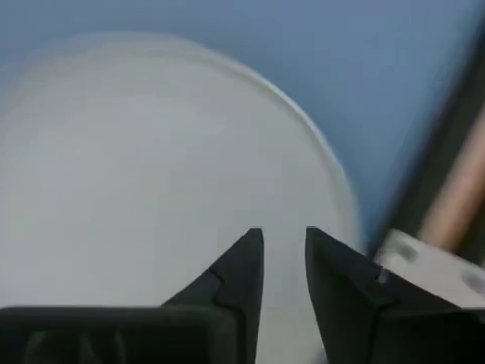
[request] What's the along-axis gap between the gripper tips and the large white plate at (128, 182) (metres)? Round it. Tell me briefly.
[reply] About 0.11 m.
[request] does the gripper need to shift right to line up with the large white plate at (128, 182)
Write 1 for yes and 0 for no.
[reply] 0
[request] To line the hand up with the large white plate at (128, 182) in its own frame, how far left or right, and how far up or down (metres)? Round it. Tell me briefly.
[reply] Move 0.09 m to the left and 0.02 m down.
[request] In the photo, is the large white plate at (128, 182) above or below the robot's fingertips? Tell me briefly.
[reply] The large white plate at (128, 182) appears above the robot's fingertips in the photo.
